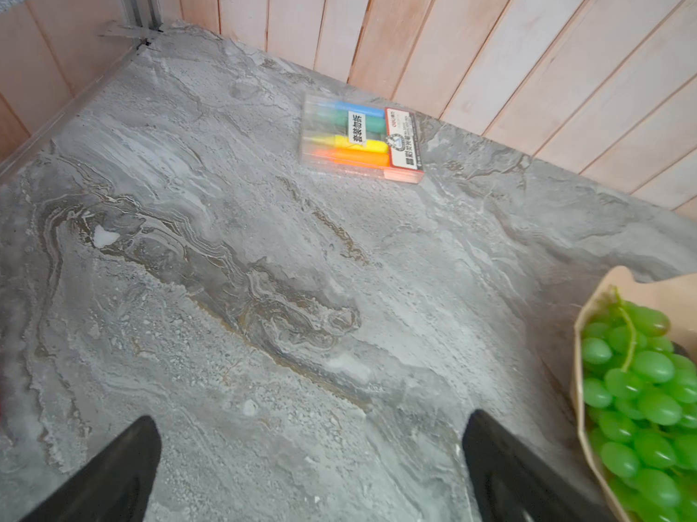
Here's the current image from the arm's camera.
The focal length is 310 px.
the highlighter pack seen at x=360, y=139 relative to gripper: right 2.1 inches, then up 1.4 inches, then forward 11.5 inches
fingertips to the green grapes seen at x=654, y=399: 9.3 inches
